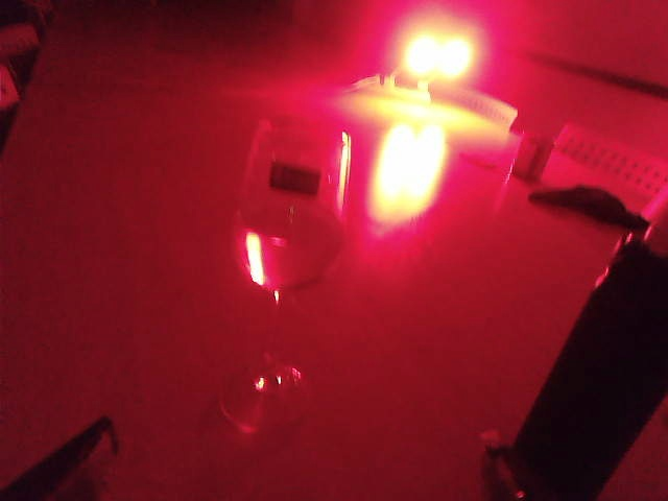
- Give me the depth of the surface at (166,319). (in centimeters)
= 46.2
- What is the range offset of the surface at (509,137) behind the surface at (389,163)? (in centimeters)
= 43.2
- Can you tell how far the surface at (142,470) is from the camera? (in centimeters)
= 32.3
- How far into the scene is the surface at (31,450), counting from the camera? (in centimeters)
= 32.1
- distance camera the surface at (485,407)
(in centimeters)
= 42.7
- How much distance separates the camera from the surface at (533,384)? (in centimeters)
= 46.6
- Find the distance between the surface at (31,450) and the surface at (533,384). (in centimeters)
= 42.4
